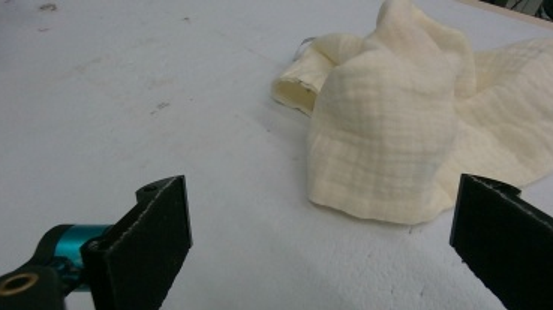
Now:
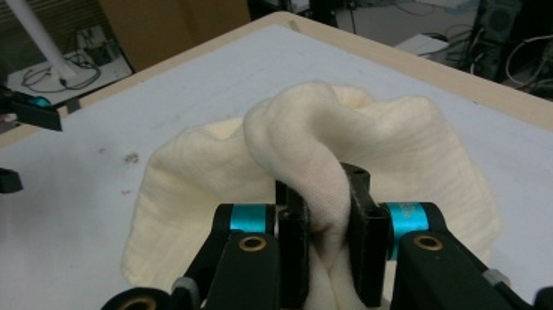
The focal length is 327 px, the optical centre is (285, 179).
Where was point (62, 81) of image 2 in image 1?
out of view
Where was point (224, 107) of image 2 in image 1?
out of view
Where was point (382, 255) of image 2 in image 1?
on the gripper
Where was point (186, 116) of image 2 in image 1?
out of view
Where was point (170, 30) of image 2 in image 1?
out of view
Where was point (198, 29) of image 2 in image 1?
out of view
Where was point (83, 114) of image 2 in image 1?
out of view
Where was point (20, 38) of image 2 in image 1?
out of view
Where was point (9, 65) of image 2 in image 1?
out of view
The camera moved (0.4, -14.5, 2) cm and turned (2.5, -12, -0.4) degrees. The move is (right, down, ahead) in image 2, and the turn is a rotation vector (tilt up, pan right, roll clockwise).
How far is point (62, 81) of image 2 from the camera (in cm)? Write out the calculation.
Match in image 1: out of view, so can't triangulate
Estimated depth: about 179.2 cm
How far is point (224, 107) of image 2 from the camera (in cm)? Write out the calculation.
Match in image 1: out of view, so can't triangulate
Estimated depth: about 42.9 cm
